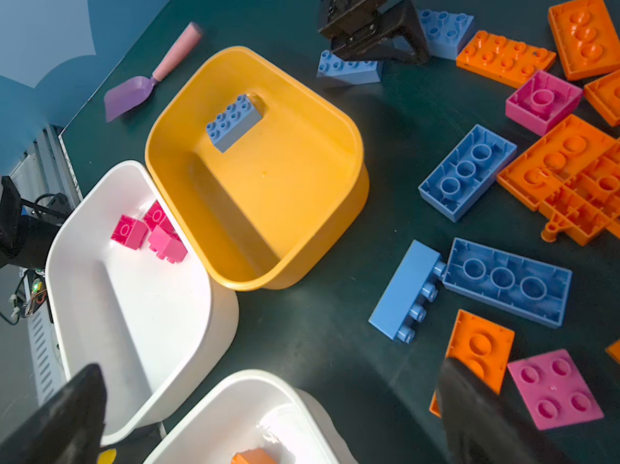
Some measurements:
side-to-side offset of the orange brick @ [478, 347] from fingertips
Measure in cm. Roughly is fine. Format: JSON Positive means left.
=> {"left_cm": -14}
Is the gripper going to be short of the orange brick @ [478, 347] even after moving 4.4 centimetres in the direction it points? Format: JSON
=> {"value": true}
